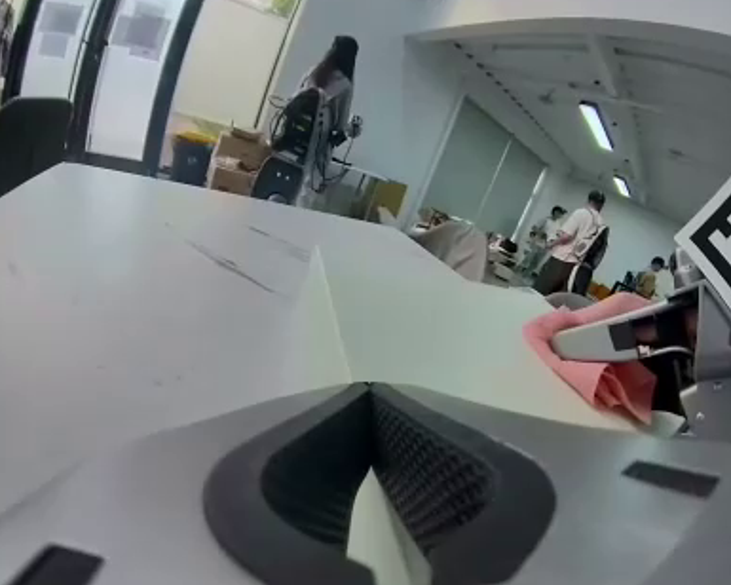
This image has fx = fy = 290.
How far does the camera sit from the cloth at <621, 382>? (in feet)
0.6 ft
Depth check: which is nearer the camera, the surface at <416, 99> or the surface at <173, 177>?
the surface at <173, 177>
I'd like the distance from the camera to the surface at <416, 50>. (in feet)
8.5 ft
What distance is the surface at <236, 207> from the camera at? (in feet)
1.4 ft
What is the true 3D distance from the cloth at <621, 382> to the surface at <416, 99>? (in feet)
12.3 ft
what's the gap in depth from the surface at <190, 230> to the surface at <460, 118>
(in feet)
10.6 ft
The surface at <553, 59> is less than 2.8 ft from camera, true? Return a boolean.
false
